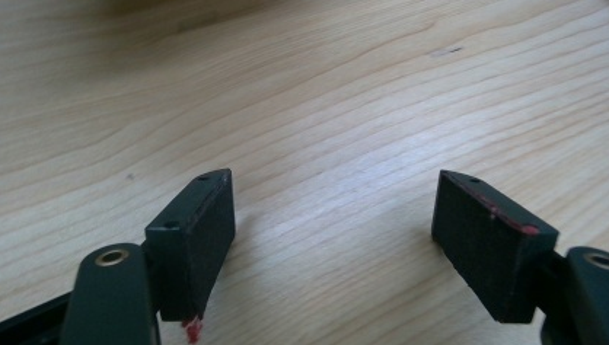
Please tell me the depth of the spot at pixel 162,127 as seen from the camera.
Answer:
I'd estimate 13 centimetres.
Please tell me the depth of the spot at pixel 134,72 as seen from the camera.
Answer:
Somewhere near 15 centimetres.
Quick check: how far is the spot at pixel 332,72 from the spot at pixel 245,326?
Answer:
approx 11 centimetres
